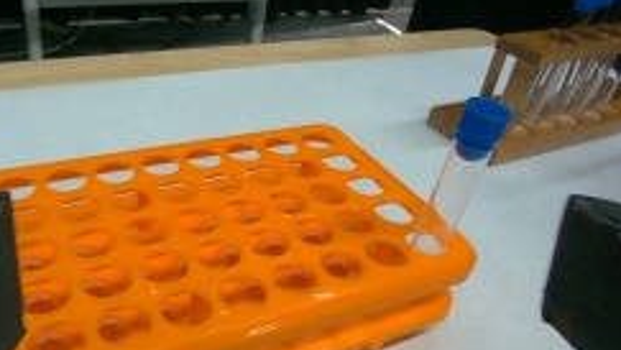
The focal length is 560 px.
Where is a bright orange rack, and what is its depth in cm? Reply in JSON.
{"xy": [223, 269], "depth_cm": 21.5}
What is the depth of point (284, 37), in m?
2.34
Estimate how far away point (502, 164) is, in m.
0.40
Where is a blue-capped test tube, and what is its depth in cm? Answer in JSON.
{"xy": [486, 113], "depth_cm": 19.8}
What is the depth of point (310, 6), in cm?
254.6
